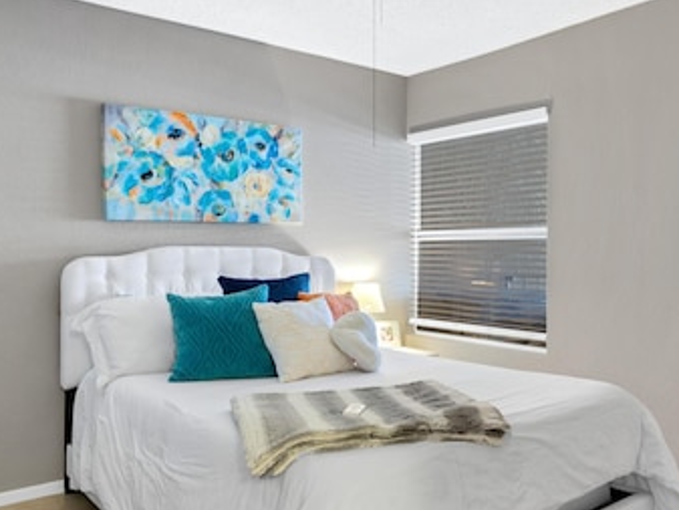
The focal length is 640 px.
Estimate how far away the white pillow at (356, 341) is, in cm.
281.1
